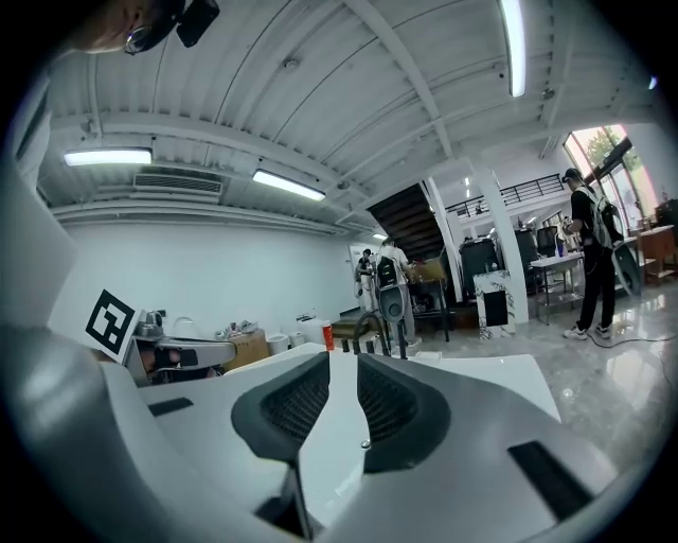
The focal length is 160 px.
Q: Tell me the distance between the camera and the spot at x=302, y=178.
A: 278 cm
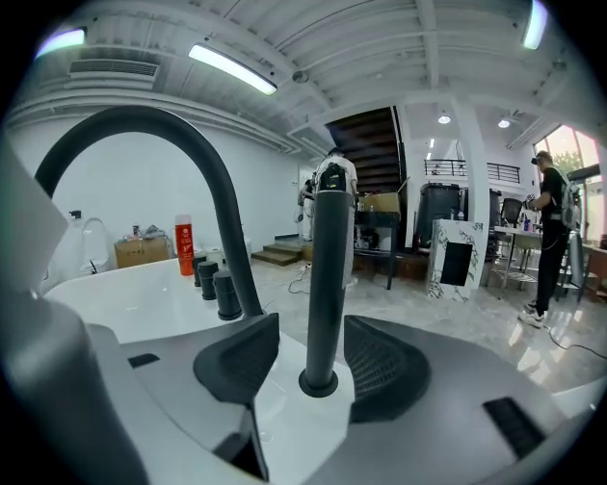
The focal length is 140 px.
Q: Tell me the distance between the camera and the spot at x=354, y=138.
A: 291 cm
